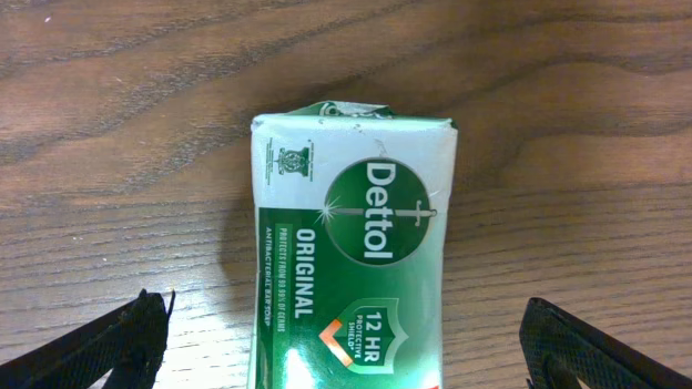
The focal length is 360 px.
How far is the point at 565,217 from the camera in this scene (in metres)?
0.12

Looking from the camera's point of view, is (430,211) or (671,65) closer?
(430,211)

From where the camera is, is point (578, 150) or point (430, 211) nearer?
point (430, 211)

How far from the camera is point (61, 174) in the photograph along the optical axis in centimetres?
11.7

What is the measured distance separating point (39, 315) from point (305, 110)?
115 millimetres

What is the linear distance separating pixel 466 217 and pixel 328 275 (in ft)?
0.19

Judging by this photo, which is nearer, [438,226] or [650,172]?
[438,226]

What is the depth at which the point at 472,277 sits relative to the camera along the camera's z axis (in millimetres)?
125

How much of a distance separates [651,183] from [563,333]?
0.08 meters

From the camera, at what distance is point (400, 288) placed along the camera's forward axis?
0.09 m

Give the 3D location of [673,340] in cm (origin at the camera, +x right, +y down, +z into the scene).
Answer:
(11.7, 5.2, 12.9)

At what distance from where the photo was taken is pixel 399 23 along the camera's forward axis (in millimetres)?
118

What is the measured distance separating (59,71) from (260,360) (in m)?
0.11

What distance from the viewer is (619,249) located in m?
0.13

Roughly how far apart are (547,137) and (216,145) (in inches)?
4.38

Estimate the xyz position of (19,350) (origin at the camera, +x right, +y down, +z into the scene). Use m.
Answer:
(-0.111, 0.053, 0.120)

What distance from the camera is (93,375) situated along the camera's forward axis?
6.8cm

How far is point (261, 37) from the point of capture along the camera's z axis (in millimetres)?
117

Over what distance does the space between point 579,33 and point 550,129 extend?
3.3cm

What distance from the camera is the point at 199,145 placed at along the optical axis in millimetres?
118

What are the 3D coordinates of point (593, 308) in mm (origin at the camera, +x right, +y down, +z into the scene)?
(88, 40, 127)
